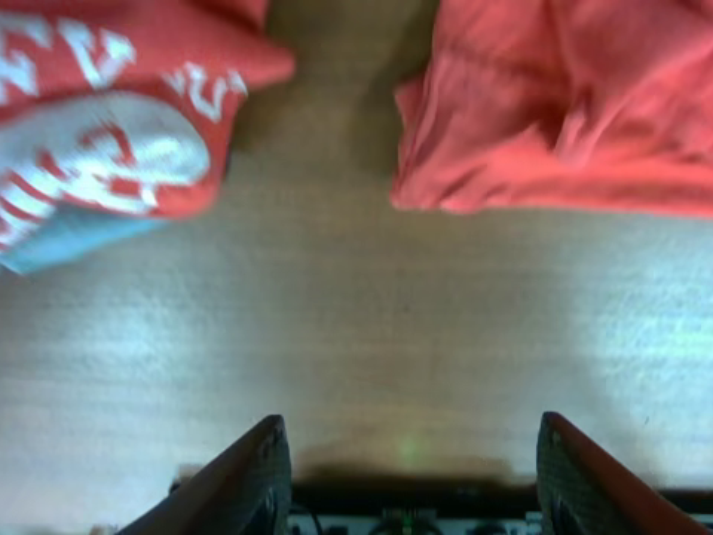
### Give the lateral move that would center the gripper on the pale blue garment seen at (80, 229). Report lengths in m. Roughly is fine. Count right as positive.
-0.16

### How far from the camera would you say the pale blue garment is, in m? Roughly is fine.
0.23

